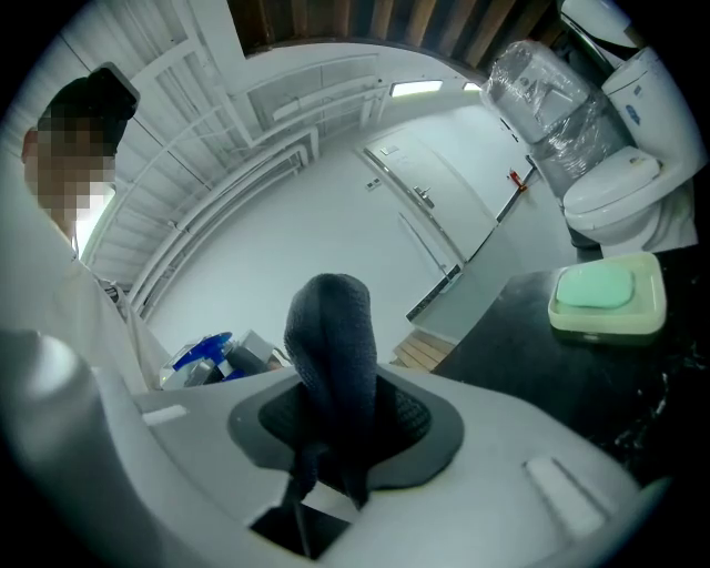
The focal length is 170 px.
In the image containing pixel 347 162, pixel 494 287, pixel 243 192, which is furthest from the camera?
pixel 347 162

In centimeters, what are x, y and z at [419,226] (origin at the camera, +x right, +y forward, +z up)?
(81.4, 183.2, 57.0)

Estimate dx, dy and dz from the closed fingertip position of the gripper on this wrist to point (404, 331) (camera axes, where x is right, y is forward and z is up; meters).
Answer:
(0.591, 1.603, -0.554)

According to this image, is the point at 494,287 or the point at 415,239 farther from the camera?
the point at 415,239

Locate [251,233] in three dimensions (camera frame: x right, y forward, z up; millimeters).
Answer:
(-1131, 1710, 477)

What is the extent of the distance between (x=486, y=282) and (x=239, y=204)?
284.6cm

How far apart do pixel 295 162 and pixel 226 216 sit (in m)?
1.016

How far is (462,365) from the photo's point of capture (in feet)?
0.579

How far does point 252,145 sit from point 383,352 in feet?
7.944

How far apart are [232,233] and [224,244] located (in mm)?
160

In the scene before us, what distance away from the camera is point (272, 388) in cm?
6.4

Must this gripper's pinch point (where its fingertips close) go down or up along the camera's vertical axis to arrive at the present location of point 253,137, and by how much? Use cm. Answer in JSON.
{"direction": "up", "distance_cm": 132.4}

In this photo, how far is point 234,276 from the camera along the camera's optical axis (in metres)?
1.649

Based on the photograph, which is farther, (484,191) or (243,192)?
(484,191)

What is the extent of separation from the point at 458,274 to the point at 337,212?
1594mm

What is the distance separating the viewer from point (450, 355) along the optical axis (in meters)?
0.205

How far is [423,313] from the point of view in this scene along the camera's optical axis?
1.704m

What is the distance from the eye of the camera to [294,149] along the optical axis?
1506 millimetres

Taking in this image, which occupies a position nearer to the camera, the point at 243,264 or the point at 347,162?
the point at 243,264

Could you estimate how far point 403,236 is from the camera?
180.8 centimetres

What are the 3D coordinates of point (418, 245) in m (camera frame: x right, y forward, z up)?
(0.779, 1.808, 0.339)

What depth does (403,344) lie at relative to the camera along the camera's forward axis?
5.379 feet

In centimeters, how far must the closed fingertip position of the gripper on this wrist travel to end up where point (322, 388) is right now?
4.2

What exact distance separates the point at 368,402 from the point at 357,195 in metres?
2.020

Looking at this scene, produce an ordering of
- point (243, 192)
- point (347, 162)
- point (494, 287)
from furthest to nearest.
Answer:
point (347, 162), point (243, 192), point (494, 287)

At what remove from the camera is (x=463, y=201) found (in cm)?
189.0

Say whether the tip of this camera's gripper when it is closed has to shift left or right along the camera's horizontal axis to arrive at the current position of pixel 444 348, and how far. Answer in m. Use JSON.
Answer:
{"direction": "right", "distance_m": 0.726}
